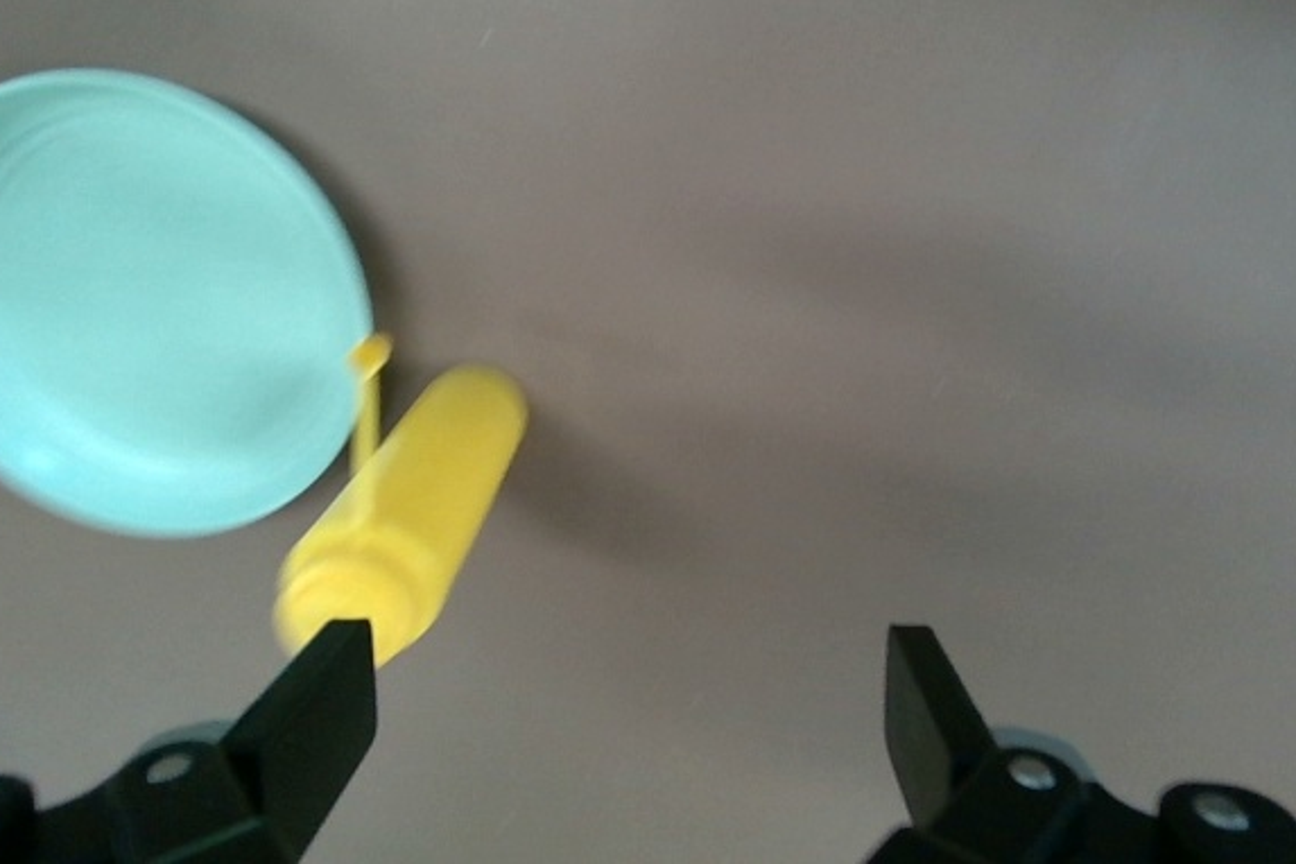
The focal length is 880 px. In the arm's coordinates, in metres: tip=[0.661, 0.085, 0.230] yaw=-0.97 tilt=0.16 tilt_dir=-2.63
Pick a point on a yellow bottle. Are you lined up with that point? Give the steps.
Yellow bottle: pixel (410, 534)
Spot straight below the gripper: (672, 317)
Offset right in the picture ≈ -0.078 m
Offset up in the picture ≈ -0.035 m
Picture right, in the arm's axes = (cos(yaw), sin(yaw)) = (cos(-0.97), sin(-0.97)) = (0.565, -0.825)
Picture up, in the arm's axes = (-sin(yaw), cos(yaw)) = (0.825, 0.565)
Move = offset right * picture right + offset up * picture up = -0.078 * (0.565, -0.825) + (-0.035) * (0.825, 0.565) = (-0.073, 0.045) m
Goal = tip + move = (0.661, 0.085) + (-0.073, 0.045) = (0.588, 0.130) m
Length of the move = sqrt((-0.073)^2 + 0.045^2) = 0.086 m
Lined up (within 0.02 m)? 0.086 >= 0.02, so no
